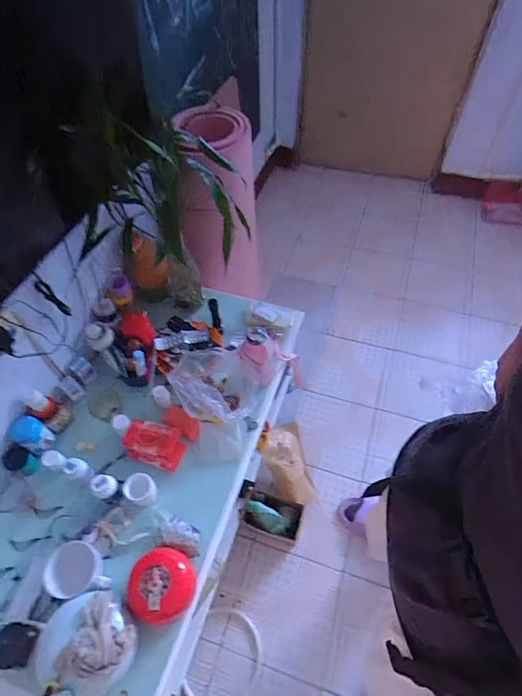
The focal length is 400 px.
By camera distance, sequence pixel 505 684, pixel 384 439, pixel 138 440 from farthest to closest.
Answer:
1. pixel 384 439
2. pixel 138 440
3. pixel 505 684

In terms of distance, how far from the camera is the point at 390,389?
1.589 m

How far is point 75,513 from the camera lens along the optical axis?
3.183 feet

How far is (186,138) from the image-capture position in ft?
2.775

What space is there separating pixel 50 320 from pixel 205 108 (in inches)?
26.14

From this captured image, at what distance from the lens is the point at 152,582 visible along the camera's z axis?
79.3cm

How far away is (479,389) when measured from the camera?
1515 millimetres

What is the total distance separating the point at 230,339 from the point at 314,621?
864 millimetres

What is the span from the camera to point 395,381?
1602mm

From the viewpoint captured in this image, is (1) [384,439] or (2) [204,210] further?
(1) [384,439]

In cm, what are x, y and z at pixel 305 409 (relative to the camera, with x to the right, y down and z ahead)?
(17.4, 23.7, 155.3)

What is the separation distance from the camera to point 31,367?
3.121 ft

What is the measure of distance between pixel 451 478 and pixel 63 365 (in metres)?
0.954

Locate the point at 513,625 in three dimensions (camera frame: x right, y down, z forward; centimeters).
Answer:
(19.6, 21.5, 31.1)

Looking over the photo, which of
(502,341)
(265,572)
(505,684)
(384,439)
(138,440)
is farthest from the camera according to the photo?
(502,341)

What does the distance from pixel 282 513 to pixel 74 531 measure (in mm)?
588

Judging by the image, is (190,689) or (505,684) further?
(190,689)

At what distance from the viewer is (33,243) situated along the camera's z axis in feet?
3.713

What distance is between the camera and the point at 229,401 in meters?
1.144

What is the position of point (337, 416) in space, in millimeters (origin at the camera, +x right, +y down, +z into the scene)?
(296, 263, 1545)

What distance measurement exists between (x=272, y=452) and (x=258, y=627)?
48.9 cm

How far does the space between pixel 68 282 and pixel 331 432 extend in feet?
3.348

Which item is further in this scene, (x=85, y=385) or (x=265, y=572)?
(x=265, y=572)
